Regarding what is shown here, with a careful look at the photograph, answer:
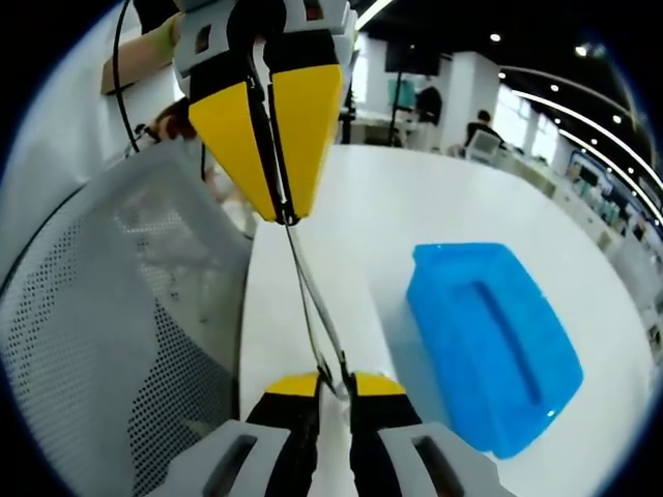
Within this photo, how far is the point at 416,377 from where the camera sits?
143 mm

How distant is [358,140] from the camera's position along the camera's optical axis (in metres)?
2.327

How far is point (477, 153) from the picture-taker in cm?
206.9

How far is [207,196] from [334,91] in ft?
0.637

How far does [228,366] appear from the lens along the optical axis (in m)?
0.167

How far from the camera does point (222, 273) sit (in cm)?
20.6

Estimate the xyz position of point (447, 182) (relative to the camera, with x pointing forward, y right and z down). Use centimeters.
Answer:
(45.0, 27.0, -19.9)

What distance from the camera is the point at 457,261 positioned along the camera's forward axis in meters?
0.183

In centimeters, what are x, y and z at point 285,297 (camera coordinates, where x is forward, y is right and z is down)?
(19.2, -4.4, 2.8)

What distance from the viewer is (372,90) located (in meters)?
3.007

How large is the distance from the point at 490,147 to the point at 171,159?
10.312ft

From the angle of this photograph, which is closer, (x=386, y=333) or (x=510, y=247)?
(x=386, y=333)

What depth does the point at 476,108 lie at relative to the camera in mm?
2258

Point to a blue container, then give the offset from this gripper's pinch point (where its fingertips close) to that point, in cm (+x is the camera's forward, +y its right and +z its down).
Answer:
[492,347], offset (2.7, 14.1, 1.3)

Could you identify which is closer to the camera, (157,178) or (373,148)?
(157,178)

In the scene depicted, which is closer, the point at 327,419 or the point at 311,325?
the point at 327,419

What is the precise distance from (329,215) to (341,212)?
0.019m

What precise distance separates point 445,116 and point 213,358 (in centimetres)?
442.4
